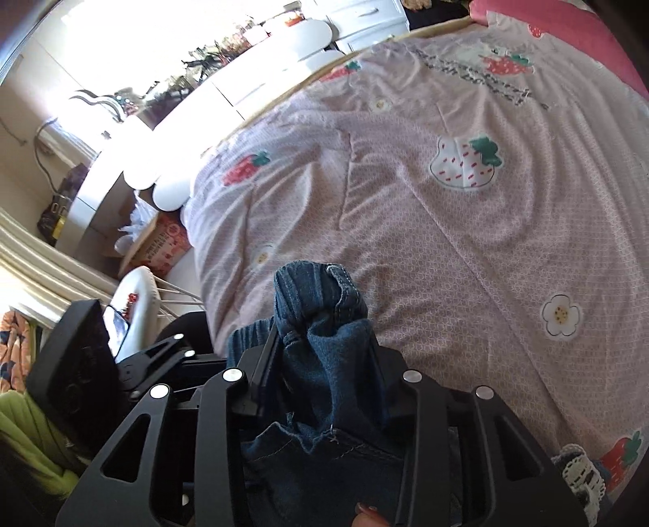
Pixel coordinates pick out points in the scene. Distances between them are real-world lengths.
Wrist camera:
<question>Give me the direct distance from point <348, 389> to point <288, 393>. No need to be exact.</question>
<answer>about 4 centimeters</answer>
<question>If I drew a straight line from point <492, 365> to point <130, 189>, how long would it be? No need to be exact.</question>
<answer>about 160 centimeters</answer>
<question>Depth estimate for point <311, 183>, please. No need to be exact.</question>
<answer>about 24 centimeters</answer>
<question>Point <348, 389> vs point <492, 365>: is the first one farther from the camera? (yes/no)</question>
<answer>no</answer>
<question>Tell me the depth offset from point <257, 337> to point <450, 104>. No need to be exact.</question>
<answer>about 8 centimeters</answer>
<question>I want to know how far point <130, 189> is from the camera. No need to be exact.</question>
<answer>about 105 centimeters</answer>
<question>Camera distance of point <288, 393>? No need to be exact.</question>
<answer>about 11 centimeters</answer>
